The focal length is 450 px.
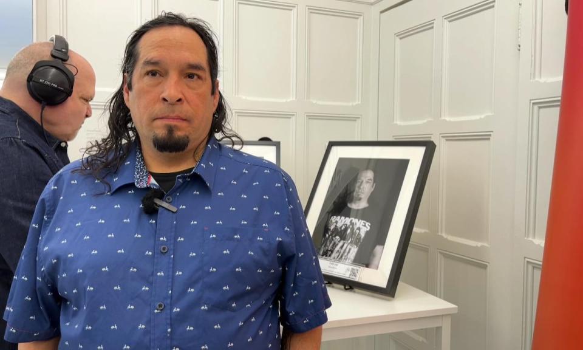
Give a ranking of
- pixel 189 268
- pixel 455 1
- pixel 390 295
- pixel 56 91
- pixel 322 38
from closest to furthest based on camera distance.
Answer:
pixel 189 268, pixel 56 91, pixel 390 295, pixel 455 1, pixel 322 38

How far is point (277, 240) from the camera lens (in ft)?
3.26

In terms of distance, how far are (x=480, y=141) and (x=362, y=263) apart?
703 mm

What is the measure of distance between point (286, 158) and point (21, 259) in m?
1.51

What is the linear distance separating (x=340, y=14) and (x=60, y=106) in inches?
61.5

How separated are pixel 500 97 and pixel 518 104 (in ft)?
0.36

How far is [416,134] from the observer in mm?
2168

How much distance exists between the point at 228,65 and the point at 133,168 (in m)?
1.30

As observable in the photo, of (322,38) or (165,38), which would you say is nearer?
(165,38)

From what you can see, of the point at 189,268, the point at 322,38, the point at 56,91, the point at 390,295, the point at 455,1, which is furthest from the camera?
the point at 322,38

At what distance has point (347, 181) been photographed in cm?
189

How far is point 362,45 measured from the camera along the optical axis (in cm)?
248

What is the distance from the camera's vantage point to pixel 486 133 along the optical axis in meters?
1.80

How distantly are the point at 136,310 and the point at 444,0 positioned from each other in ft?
5.92

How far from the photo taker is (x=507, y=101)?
67.0 inches

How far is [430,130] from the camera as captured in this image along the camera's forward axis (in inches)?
81.9

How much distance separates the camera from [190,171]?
1.03 meters

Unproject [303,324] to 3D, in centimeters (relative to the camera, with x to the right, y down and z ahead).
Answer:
(3, 35, 106)

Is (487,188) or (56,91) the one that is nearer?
(56,91)

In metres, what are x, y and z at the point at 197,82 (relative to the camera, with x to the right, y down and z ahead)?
(-0.21, -0.21, 1.03)

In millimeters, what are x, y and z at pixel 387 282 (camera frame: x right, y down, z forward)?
(334, 374, 1580)

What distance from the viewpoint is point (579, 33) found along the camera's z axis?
1.11 meters

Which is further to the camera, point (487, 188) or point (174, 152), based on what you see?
point (487, 188)
